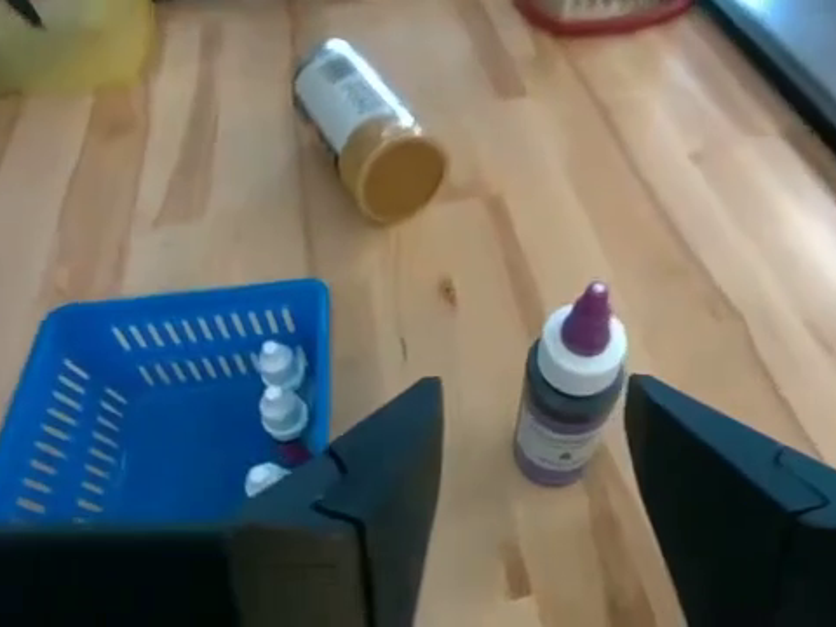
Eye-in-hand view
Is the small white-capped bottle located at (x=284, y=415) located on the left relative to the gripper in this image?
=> Yes
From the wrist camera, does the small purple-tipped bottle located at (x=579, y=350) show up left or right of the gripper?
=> right
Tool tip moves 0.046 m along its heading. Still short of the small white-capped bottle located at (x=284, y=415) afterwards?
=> Yes
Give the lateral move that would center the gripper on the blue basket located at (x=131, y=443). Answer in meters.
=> 0.173 to the left
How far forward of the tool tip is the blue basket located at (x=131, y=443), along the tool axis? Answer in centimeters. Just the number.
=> 12.0
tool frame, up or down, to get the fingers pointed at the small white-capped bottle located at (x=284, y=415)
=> down
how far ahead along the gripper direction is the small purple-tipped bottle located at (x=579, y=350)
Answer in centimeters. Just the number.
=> 6.4
